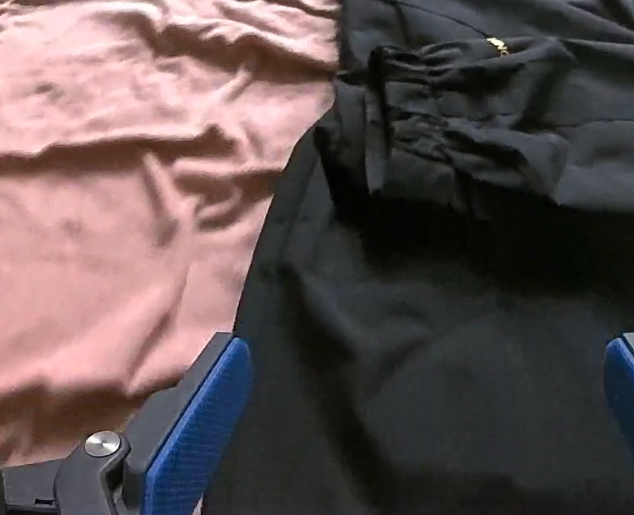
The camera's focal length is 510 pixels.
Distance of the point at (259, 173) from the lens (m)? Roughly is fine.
Approximately 0.29m
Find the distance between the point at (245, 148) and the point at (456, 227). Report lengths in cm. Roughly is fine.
Approximately 13cm
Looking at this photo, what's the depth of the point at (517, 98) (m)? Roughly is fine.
Approximately 0.28m
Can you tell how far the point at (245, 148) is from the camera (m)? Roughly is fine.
Approximately 0.30m
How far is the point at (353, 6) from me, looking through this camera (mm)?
Approximately 324mm
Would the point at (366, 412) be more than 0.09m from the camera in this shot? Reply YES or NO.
YES
